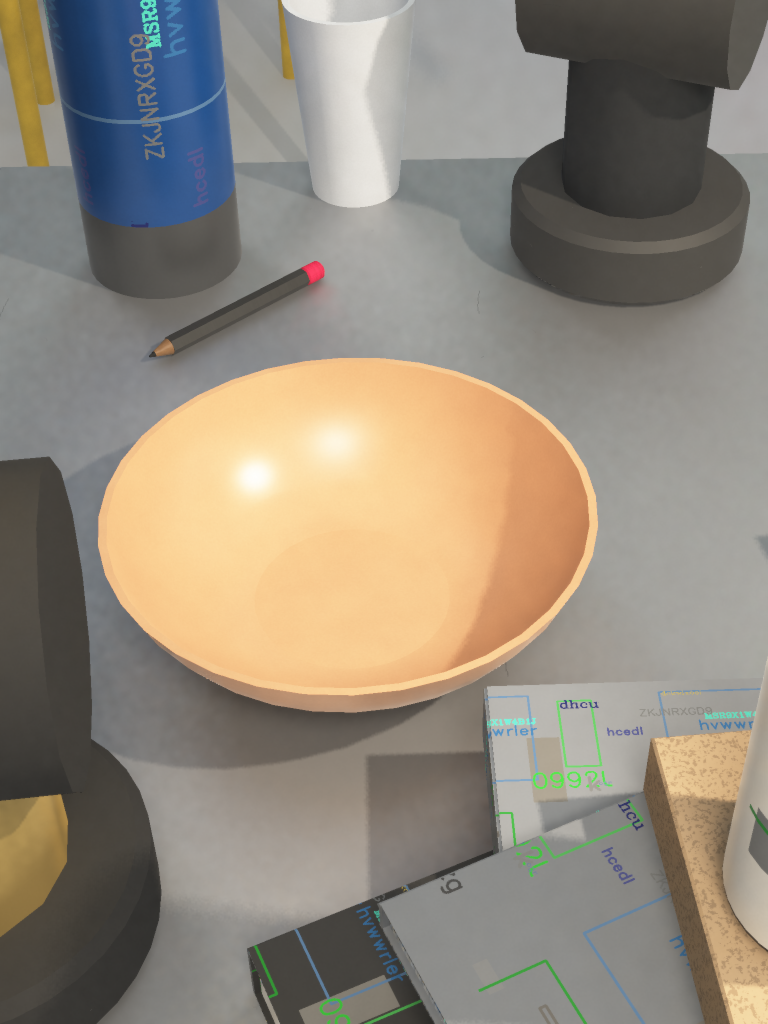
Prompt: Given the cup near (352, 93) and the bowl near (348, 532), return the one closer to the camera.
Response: the bowl

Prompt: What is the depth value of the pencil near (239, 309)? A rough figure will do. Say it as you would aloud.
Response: twenty-eight inches

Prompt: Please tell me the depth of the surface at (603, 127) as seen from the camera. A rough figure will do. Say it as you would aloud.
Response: twenty-seven inches

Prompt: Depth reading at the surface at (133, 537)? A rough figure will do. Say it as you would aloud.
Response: twenty-two inches

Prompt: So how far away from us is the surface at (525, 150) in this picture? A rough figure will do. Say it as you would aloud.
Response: eighty-seven inches

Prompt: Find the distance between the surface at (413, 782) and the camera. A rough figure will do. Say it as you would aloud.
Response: twenty-one inches

